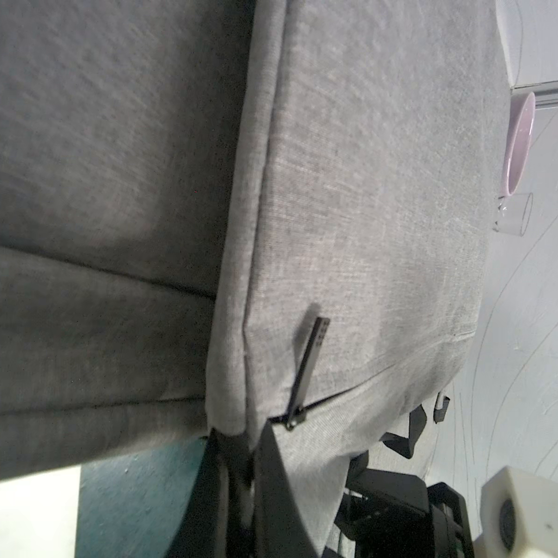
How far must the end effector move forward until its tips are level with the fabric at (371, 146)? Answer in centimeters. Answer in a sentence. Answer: Counting only the direction the gripper points, the fabric at (371, 146) is ahead of the jaw tips by 5 centimeters.
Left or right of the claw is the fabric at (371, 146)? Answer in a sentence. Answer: To reach the fabric at (371, 146), the hand has to go right.
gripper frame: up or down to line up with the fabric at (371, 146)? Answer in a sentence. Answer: In the gripper's own frame, the vertical direction toward the fabric at (371, 146) is up.
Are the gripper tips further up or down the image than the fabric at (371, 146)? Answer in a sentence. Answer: In the image, the gripper tips appear further down.
